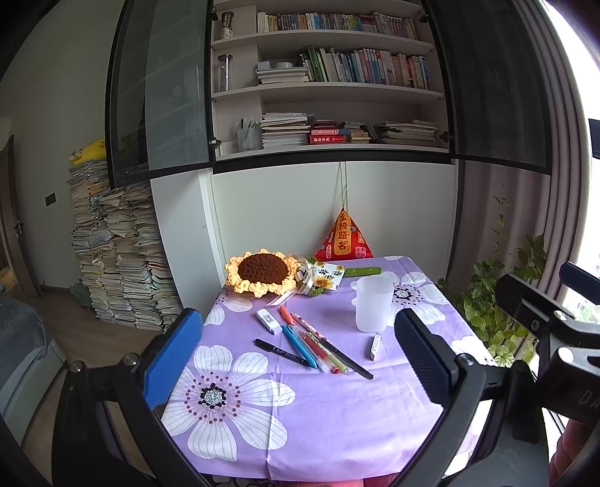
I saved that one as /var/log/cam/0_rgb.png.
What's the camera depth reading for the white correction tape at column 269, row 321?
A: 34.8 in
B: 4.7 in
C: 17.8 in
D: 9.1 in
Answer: C: 17.8 in
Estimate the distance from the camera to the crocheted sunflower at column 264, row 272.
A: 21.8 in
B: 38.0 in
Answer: A: 21.8 in
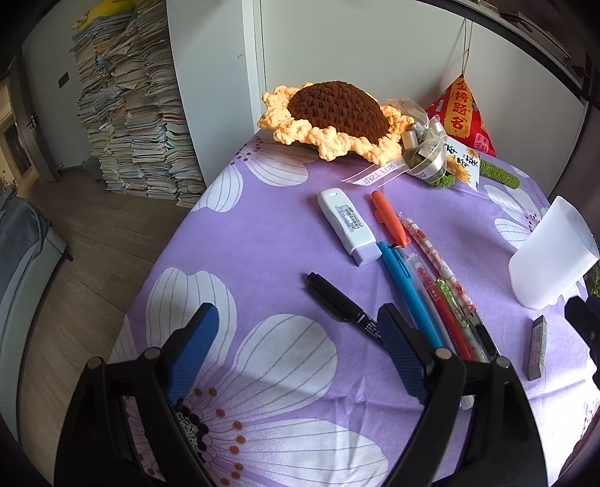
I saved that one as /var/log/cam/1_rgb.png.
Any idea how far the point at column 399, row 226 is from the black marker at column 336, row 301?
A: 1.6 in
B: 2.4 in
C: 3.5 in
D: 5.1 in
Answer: C: 3.5 in
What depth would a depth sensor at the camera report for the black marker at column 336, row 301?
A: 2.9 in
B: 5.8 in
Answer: B: 5.8 in
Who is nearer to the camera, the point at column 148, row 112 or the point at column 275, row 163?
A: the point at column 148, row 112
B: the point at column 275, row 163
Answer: B: the point at column 275, row 163
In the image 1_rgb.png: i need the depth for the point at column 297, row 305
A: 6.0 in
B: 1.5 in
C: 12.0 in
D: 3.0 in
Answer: A: 6.0 in
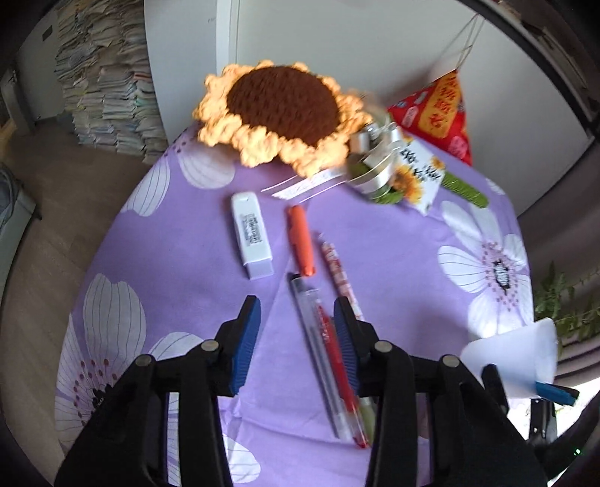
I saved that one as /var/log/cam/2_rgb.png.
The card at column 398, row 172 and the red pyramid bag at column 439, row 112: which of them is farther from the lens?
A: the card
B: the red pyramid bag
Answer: B: the red pyramid bag
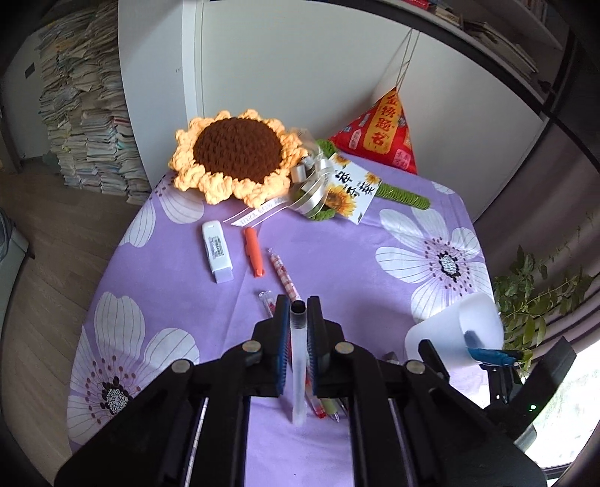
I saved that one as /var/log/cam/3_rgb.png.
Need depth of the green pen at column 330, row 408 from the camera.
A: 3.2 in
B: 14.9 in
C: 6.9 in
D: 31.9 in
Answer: C: 6.9 in
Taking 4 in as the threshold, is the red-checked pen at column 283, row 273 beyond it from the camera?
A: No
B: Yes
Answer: B: Yes
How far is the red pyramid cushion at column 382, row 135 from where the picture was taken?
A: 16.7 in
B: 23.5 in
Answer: A: 16.7 in
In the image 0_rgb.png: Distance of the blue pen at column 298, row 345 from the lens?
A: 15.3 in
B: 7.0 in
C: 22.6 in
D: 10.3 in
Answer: A: 15.3 in
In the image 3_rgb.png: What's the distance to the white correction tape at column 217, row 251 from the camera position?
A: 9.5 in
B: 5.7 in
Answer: A: 9.5 in
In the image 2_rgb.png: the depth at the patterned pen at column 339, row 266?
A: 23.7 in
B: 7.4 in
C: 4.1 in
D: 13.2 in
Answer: B: 7.4 in
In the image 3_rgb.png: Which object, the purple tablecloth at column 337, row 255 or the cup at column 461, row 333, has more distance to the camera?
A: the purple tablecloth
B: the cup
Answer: A: the purple tablecloth
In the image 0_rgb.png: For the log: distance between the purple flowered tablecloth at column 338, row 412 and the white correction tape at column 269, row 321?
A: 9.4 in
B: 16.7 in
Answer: A: 9.4 in
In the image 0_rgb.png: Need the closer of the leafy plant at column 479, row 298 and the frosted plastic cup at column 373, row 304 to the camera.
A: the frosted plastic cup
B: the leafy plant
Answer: A: the frosted plastic cup
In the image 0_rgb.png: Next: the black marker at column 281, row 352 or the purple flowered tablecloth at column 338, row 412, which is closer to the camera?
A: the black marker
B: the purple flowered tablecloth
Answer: B: the purple flowered tablecloth
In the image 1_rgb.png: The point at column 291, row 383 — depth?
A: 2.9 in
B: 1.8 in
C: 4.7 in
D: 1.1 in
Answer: C: 4.7 in
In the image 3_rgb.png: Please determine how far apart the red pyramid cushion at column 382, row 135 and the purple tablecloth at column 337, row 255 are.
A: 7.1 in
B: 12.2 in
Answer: B: 12.2 in
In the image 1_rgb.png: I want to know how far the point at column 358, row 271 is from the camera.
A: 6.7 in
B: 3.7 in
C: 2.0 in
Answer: A: 6.7 in
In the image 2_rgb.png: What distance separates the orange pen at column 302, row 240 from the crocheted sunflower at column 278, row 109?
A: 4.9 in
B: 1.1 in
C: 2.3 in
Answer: A: 4.9 in
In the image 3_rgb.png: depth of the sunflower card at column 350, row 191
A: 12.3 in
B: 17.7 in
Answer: A: 12.3 in
